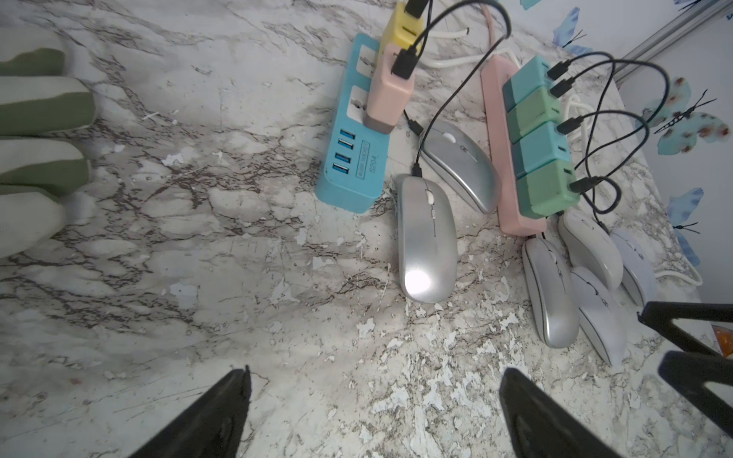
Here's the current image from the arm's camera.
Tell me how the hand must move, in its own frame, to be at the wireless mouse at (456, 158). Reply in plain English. The wireless mouse at (456, 158) is 89 mm to the right, 33 mm up and 206 mm forward.
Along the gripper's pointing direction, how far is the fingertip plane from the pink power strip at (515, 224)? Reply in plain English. Still 188 mm.
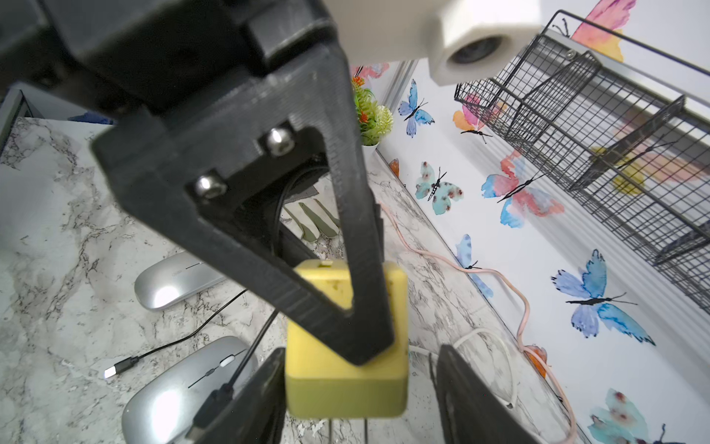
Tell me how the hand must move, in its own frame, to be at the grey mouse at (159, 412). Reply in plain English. The grey mouse at (159, 412) is 182 mm to the left, 159 mm down and 66 mm forward.
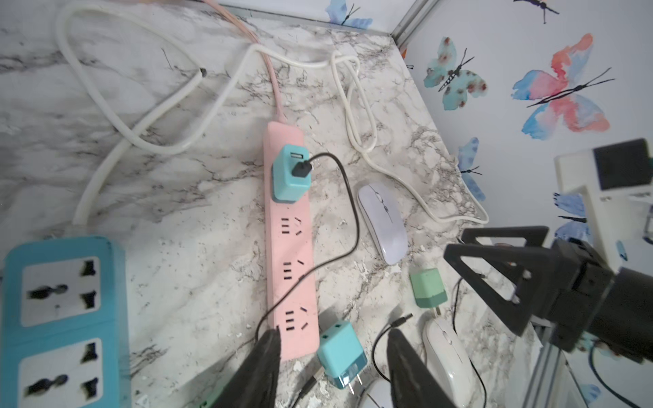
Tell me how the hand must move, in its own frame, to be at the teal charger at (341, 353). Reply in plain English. The teal charger at (341, 353) is 12 mm to the right, 137 mm down and 81 mm forward.
